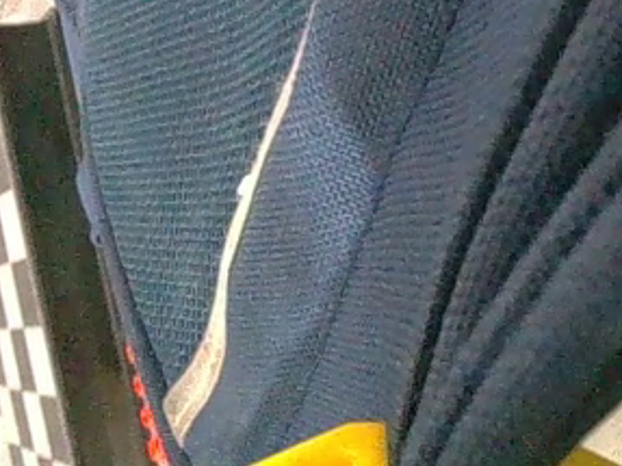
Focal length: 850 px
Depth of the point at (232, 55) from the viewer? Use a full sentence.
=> The distance from the camera to the point at (232, 55) is 6.6 inches.
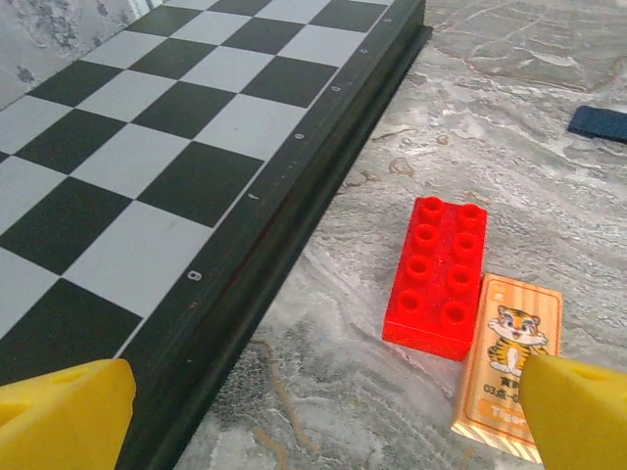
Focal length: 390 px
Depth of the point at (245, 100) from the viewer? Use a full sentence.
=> The distance from the camera to the point at (245, 100) is 7.7 inches.
